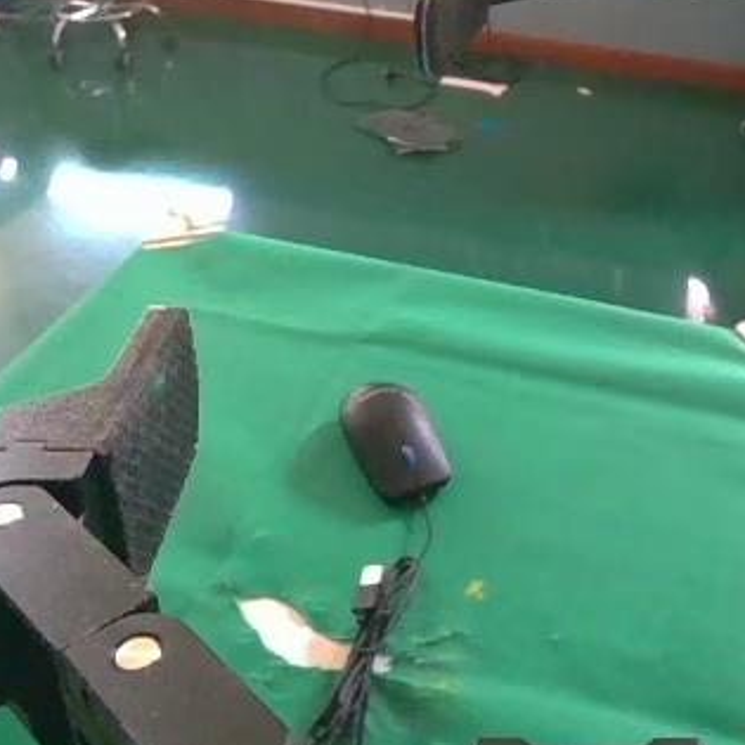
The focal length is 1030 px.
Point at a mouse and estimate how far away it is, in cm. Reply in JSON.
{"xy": [398, 438], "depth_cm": 70.3}
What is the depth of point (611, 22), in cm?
338.8
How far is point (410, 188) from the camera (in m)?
2.682
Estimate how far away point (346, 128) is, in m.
2.946
